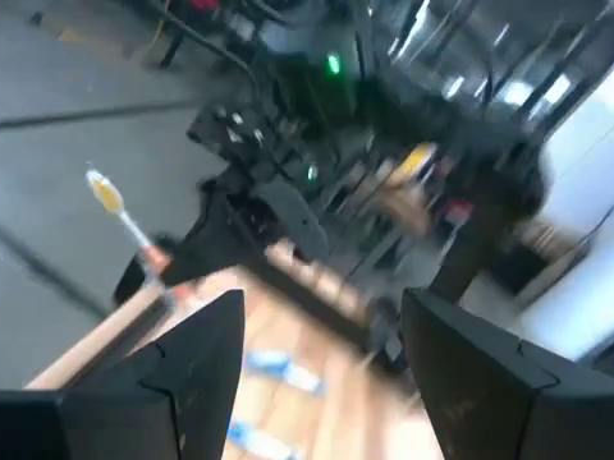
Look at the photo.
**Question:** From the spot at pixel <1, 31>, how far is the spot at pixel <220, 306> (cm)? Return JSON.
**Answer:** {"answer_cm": 373.6}

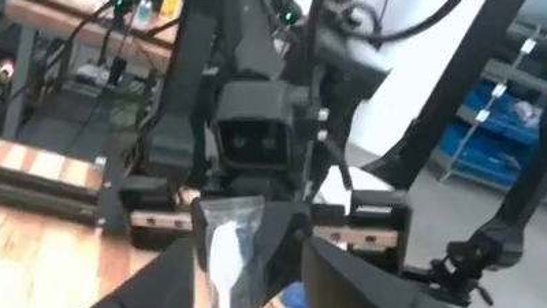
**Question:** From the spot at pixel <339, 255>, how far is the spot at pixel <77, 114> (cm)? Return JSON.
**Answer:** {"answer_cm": 255.1}

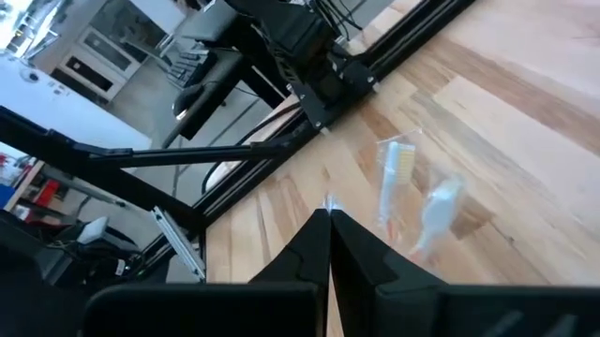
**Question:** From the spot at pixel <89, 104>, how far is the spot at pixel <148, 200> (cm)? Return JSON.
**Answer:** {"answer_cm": 416.9}

